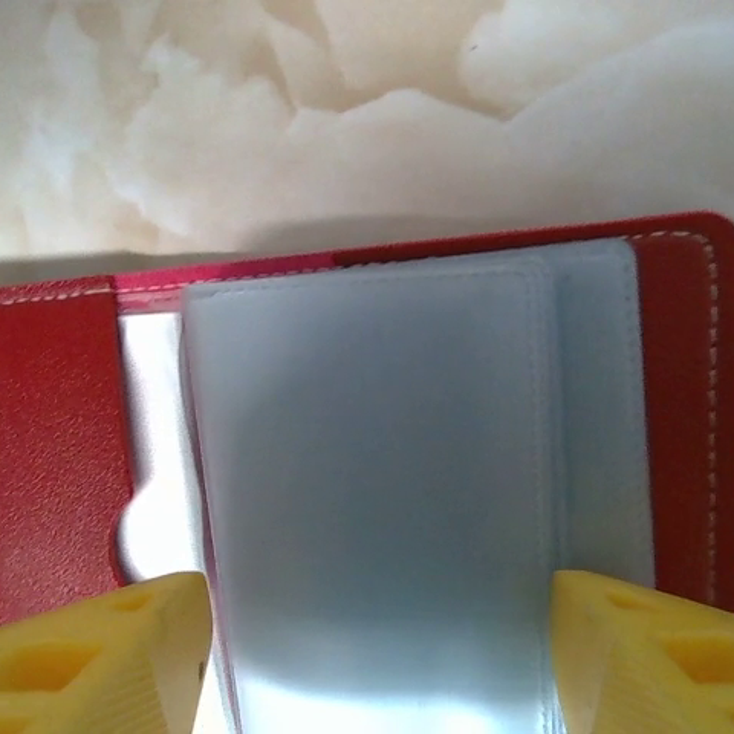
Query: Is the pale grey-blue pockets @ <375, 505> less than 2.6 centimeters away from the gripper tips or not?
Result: Yep
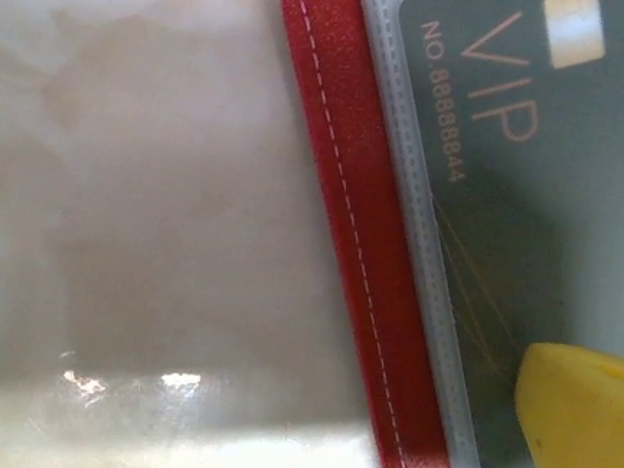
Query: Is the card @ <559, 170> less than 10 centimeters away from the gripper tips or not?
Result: Yep
